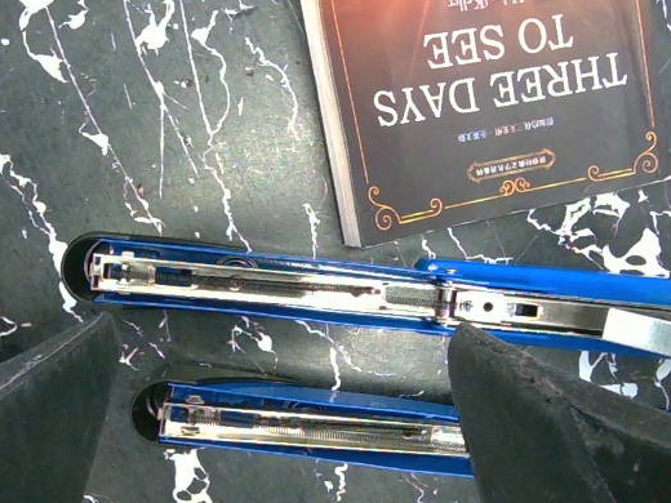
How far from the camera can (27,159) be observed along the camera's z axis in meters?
0.208

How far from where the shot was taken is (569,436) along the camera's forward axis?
0.089 meters

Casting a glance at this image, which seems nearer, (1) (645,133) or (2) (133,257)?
(2) (133,257)

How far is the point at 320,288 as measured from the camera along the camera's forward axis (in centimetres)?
20.8

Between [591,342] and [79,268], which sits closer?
[79,268]

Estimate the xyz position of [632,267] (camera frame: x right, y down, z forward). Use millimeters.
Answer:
(132, 7, 260)

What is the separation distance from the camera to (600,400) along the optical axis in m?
0.094

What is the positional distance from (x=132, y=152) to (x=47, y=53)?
49 mm

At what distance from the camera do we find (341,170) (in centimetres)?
21.6

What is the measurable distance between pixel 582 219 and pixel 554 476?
18.4 centimetres

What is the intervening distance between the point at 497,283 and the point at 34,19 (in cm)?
20.5

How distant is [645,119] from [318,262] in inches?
6.05

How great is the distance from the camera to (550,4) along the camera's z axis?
0.767 ft

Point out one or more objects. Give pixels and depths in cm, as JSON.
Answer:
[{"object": "book-side stapler", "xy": [266, 285], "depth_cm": 20.2}]

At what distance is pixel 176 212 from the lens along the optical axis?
8.67 inches

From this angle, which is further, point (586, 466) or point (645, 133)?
point (645, 133)

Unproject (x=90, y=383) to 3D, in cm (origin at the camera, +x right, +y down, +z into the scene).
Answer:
(-5.7, 3.1, 12.5)

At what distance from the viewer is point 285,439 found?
209mm
